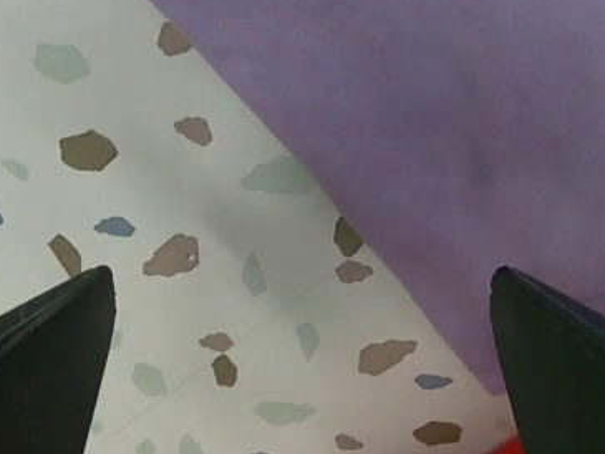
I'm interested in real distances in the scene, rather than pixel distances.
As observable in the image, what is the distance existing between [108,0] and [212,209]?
0.200 ft

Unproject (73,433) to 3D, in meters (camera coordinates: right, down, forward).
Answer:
(-0.043, 0.039, 0.123)

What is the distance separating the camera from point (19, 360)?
100mm

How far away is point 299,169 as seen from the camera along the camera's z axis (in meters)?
0.17

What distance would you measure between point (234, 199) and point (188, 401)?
0.270 ft

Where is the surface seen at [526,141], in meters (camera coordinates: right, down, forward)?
(0.057, -0.022, 0.164)

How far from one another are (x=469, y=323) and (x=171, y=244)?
0.300 feet

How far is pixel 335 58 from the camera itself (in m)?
0.16

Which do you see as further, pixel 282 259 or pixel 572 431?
pixel 282 259

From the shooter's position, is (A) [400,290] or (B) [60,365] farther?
(A) [400,290]

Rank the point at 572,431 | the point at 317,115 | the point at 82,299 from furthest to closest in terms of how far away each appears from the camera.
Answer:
the point at 317,115, the point at 82,299, the point at 572,431

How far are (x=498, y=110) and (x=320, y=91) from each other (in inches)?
1.74

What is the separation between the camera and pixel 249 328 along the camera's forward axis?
0.20 m

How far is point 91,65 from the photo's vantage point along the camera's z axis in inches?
6.39

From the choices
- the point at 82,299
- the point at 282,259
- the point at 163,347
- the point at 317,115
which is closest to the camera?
the point at 82,299

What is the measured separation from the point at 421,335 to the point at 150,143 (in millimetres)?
99

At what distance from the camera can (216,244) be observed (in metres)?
0.19

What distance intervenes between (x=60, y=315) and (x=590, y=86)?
129 millimetres

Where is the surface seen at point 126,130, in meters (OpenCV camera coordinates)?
(-0.046, -0.026, 0.171)

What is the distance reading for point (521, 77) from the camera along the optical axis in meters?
0.15

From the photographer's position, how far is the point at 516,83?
156mm

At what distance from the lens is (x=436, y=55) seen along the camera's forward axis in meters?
0.15
